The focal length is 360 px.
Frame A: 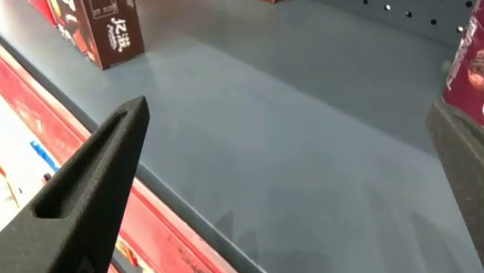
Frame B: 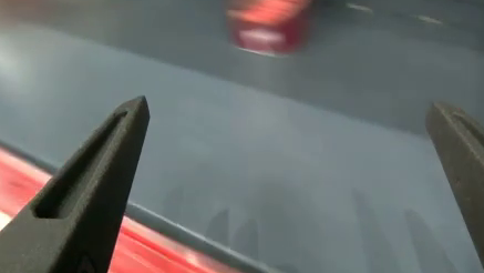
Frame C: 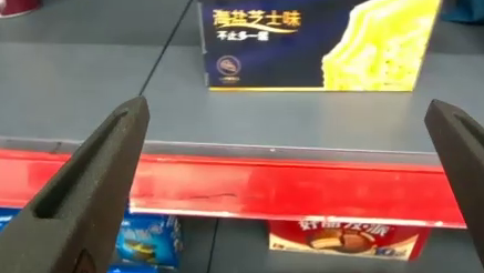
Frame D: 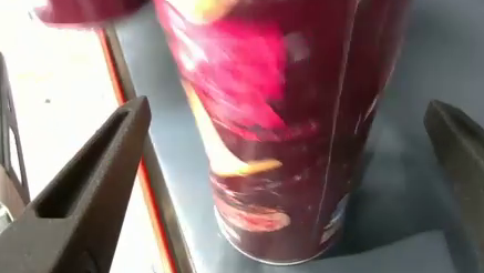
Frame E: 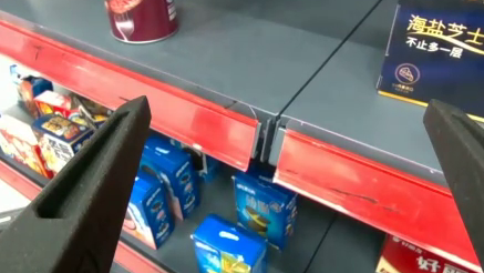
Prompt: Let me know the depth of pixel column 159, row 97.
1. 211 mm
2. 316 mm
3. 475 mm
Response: 2

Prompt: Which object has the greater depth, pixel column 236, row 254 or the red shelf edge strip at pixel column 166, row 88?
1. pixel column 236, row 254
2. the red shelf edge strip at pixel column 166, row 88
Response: 1

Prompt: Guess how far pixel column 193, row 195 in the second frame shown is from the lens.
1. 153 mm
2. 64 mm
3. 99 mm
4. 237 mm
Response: 4

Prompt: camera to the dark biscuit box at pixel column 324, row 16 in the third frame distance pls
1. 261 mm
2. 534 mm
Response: 1

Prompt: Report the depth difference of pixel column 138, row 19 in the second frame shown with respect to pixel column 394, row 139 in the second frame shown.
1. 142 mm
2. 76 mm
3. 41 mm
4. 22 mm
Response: 1

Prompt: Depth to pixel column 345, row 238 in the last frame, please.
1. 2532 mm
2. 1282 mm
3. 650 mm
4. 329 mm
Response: 3

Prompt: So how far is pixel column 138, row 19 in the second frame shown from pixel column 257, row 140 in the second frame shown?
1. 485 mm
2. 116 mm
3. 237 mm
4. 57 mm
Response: 3

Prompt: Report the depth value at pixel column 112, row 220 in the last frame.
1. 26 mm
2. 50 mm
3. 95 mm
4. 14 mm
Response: 3

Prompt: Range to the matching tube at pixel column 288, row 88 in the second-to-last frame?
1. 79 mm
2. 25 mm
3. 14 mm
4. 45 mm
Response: 1

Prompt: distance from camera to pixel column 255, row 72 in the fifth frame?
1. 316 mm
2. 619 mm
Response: 1

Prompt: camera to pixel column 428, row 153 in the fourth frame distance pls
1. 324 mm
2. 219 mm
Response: 2

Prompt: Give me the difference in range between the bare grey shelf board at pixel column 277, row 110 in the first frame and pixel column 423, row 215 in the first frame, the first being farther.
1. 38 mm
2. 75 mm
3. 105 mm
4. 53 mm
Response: 2

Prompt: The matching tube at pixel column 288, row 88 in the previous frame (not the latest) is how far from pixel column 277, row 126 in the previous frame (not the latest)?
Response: 14 mm

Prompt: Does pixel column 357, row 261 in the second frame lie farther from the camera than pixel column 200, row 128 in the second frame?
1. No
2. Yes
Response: 1

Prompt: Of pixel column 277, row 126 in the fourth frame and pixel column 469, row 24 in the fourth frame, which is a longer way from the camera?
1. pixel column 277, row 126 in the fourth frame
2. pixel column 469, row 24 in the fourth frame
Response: 2

